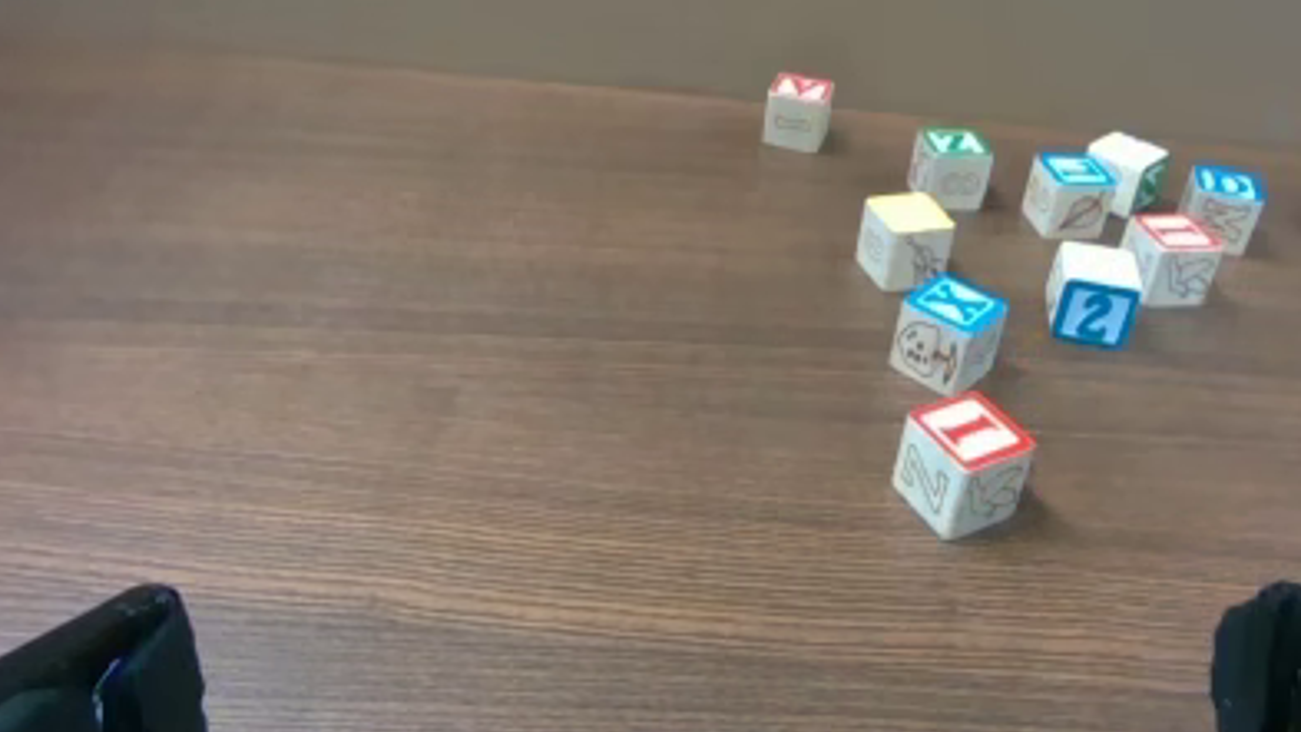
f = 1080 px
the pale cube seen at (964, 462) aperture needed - 47 millimetres
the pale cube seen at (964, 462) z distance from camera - 325 millimetres
